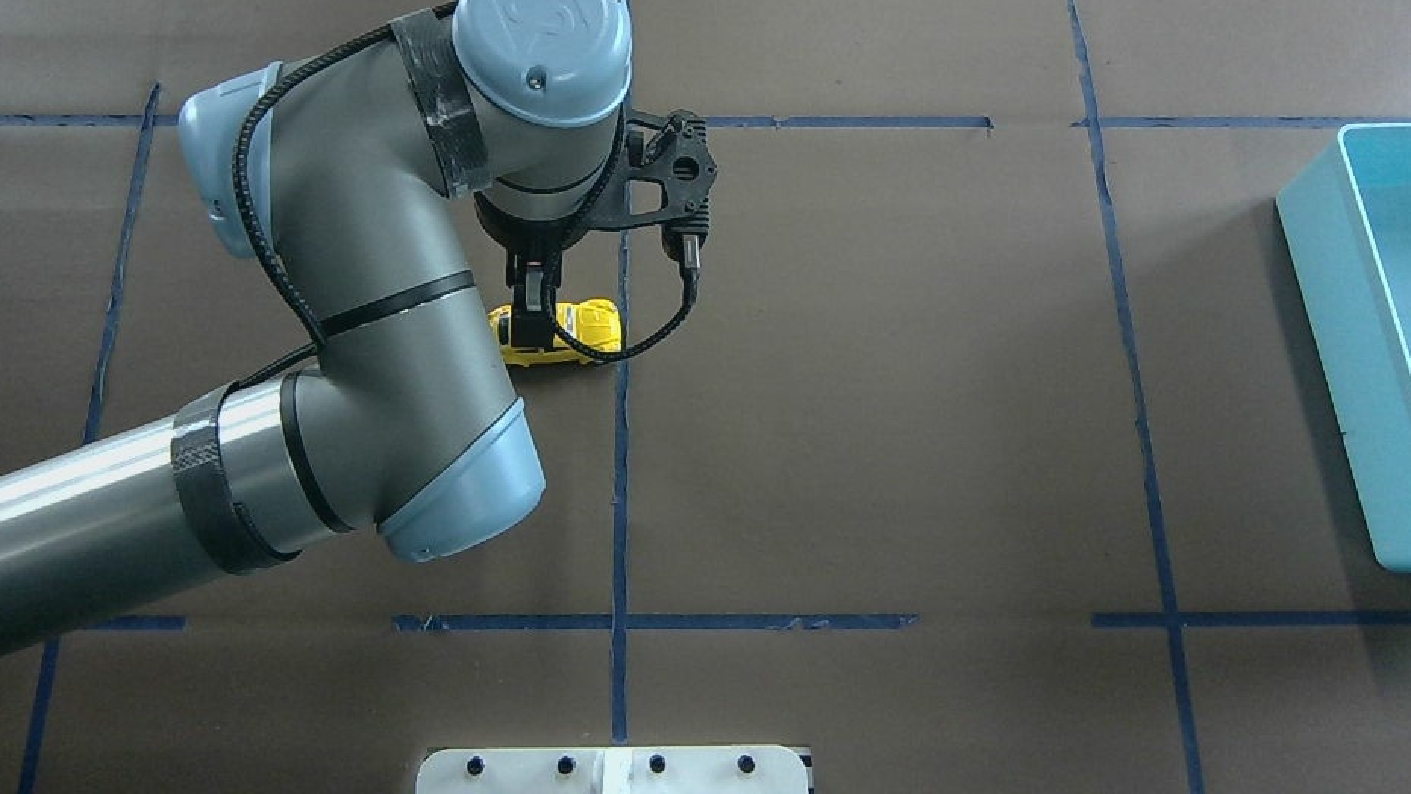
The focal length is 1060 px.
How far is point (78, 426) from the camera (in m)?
0.80
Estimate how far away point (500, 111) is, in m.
0.45
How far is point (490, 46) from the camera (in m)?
0.43
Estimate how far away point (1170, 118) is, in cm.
90.1
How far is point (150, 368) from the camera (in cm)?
82.0
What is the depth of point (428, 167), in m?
0.45
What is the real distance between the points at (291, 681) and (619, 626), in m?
0.23
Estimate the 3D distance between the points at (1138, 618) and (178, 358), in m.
0.74
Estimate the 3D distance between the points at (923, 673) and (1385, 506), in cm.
35.6
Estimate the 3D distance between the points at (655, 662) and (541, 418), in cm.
19.3
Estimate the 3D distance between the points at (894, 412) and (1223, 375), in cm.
25.9
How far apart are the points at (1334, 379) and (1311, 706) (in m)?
0.24
